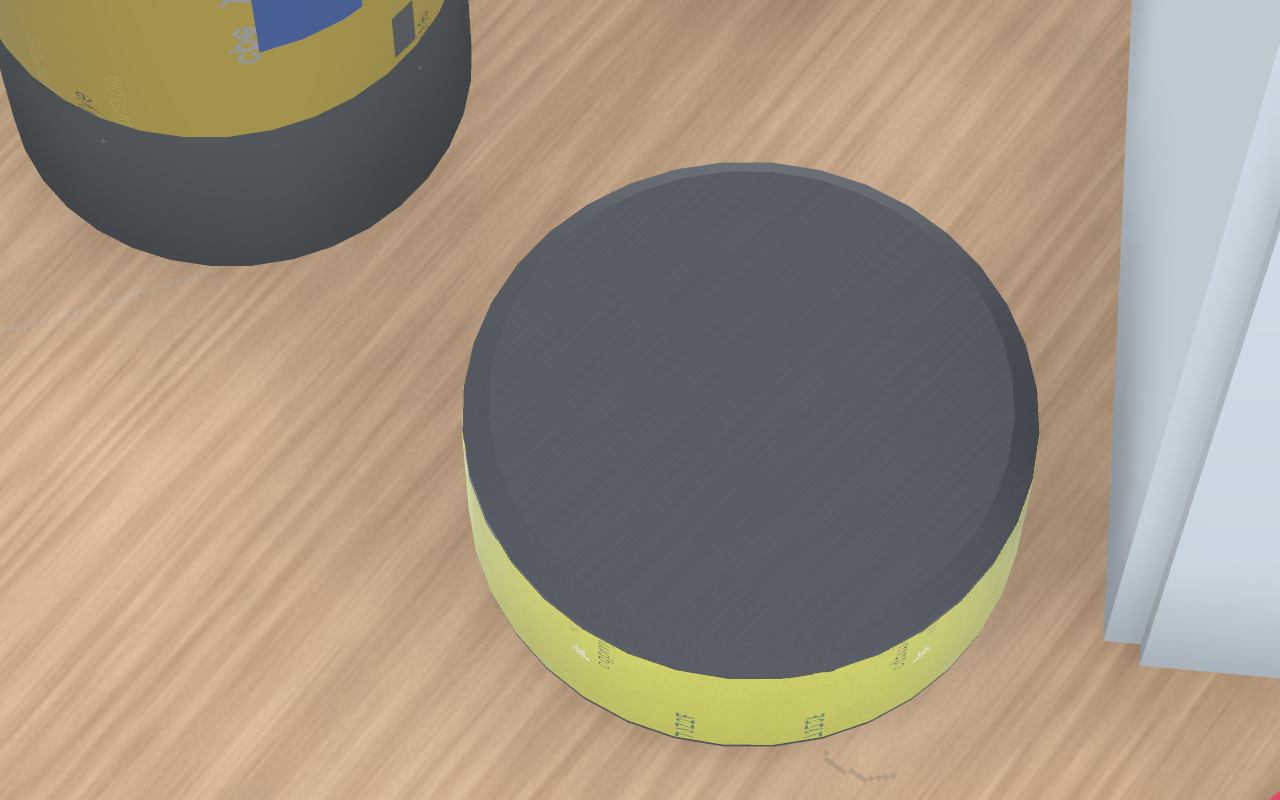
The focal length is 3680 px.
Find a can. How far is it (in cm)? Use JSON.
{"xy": [748, 452], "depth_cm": 53.4}
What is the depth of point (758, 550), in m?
0.527
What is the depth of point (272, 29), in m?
0.529
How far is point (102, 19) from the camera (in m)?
0.527
